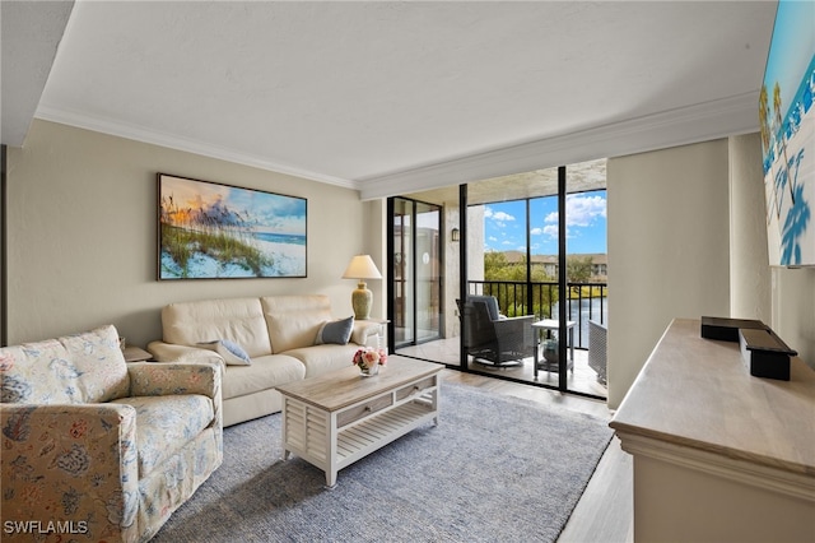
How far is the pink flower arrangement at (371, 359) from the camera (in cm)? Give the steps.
Endpoints: (352, 358), (387, 358)
True span ≈ 23.7 cm
Span in pixels = 387 − 352 = 35 px
Focal length ≈ 370 px
Depth = focal length × true span ÷ span in pixels = 370 × 23.7 ÷ 35 = 250.5 cm
